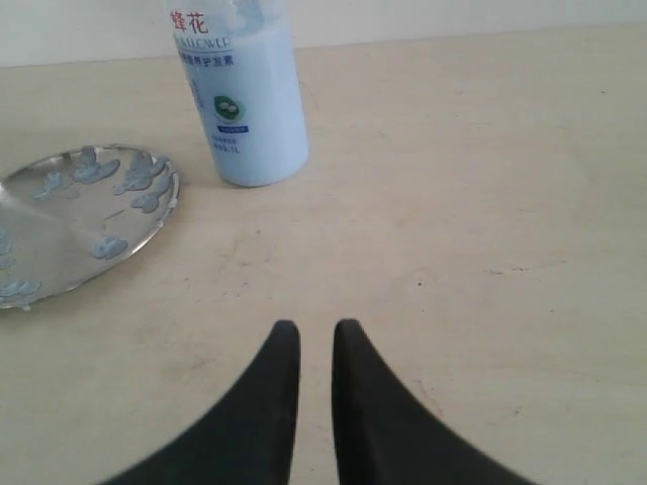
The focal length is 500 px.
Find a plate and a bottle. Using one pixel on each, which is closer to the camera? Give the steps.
Plate: at (86, 206), depth ≈ 44.9 cm
Bottle: at (235, 42), depth ≈ 35.4 cm
Depths: 35.4 < 44.9
Closer: bottle
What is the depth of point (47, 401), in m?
0.298
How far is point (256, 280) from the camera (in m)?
0.352
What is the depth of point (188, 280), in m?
0.361
